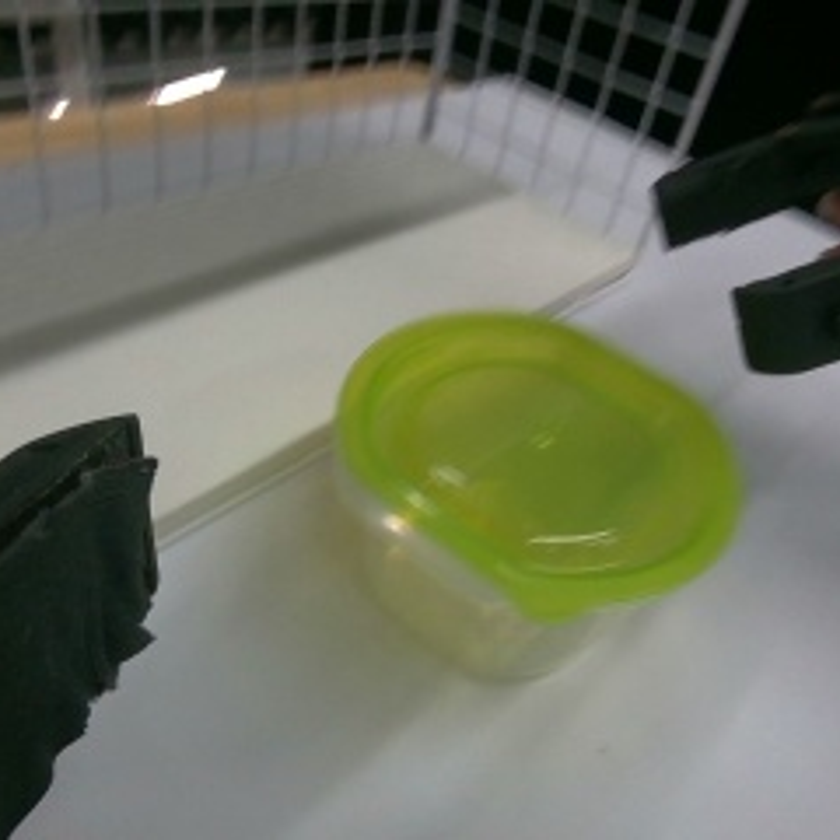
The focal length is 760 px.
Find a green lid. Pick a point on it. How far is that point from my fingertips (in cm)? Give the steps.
Where the fingertips would meet: at (516, 471), depth ≈ 11.4 cm
Green lid: at (519, 442), depth ≈ 20.1 cm
Forward = object depth - fingertip depth = 20.1 - 11.4 = 8.7 cm
Right of the fingertips ≈ 0.8 cm
Down from the fingertips ≈ -0.2 cm
Straight-line distance = sqrt(forward^2 + right^2 + down^2) = sqrt(8.7^2 + 0.8^2 + (-0.2)^2) = 8.7 cm
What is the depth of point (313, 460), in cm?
25.8
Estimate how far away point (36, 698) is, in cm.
6.9
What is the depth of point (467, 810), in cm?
18.2
